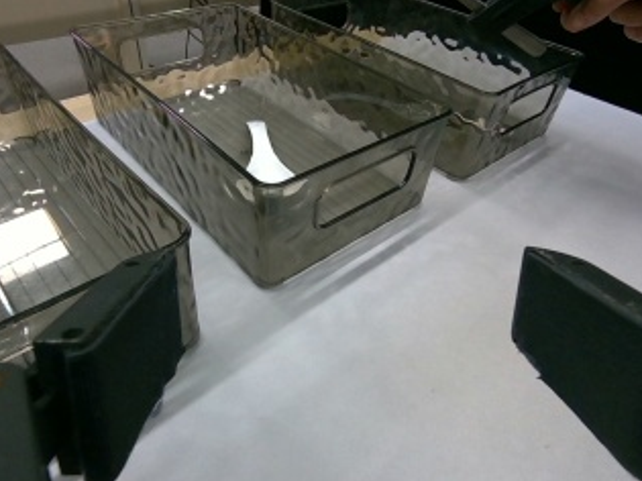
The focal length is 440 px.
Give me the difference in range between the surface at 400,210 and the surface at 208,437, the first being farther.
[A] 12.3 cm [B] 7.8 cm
[A] 12.3 cm
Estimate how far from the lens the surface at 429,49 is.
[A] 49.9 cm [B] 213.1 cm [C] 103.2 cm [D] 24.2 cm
[A] 49.9 cm
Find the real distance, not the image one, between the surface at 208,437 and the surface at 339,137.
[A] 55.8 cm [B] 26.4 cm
[B] 26.4 cm
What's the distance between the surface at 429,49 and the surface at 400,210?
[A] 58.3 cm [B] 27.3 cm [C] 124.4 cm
[B] 27.3 cm
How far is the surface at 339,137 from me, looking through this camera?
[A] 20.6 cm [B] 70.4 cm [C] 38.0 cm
[C] 38.0 cm
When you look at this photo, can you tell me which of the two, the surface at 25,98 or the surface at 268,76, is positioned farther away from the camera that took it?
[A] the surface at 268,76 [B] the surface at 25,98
[A] the surface at 268,76
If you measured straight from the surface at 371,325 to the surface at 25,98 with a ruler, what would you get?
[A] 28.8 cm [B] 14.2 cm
[A] 28.8 cm
